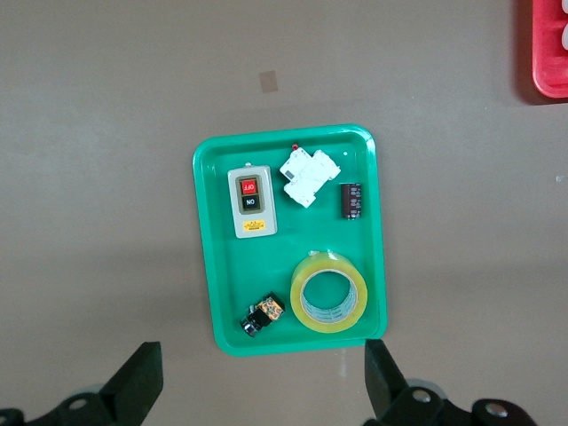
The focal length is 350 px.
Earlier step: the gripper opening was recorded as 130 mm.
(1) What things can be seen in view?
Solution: Green tray, roll of clear yellowish tape, switch box with red and black buttons, white electrical part, dark cylinder, small black and copper-colored part, part of a red container, gripper fingers.
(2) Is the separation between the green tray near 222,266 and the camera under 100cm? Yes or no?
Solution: yes
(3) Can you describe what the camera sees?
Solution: A green tray sits on a plain grayish-brown surface with several small items spread out inside it, including a roll of tape and a few electrical-looking parts. Part of a red container shows at the top right corner. Two black gripper fingers reach in from the bottom edge.
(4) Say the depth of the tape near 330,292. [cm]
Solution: 54.1cm
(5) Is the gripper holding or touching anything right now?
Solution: The gripper does not appear to be holding anything, as its two black fingers are wide apart with nothing between them.
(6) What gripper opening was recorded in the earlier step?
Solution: The recorded gripper opening was 130 mm.
